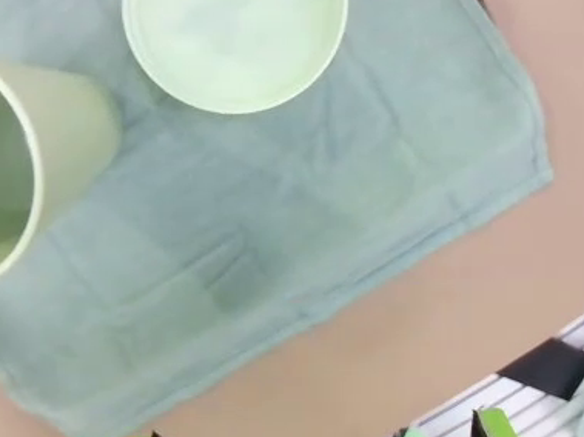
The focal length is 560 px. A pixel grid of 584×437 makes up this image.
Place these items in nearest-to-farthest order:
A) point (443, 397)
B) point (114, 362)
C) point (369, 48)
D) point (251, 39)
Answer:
1. point (251, 39)
2. point (369, 48)
3. point (114, 362)
4. point (443, 397)

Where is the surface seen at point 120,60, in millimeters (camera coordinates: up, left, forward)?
(95, 102, 317)

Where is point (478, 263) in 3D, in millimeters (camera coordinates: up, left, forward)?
(-31, -129, 373)

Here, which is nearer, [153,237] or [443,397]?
[153,237]

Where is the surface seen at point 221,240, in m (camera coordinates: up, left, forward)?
(-0.014, 0.045, 0.353)

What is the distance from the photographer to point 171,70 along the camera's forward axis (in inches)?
10.92

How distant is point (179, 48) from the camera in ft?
0.915

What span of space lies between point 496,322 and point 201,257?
0.710 ft

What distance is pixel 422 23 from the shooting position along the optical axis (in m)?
0.319

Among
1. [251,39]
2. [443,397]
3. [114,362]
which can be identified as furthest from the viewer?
[443,397]

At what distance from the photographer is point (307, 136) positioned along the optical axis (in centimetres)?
33.8

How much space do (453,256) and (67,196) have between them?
0.254 m

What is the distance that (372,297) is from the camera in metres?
0.375

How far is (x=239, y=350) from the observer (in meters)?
0.379

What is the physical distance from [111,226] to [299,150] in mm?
130

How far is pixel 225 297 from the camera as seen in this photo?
1.147 ft

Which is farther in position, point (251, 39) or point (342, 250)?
point (342, 250)

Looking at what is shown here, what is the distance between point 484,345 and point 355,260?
4.97 inches

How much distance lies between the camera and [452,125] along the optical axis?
32.9cm

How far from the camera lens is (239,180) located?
34.4 cm

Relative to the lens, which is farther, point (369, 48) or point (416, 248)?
point (416, 248)

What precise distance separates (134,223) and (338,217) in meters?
0.129

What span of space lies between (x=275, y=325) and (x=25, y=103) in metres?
0.243
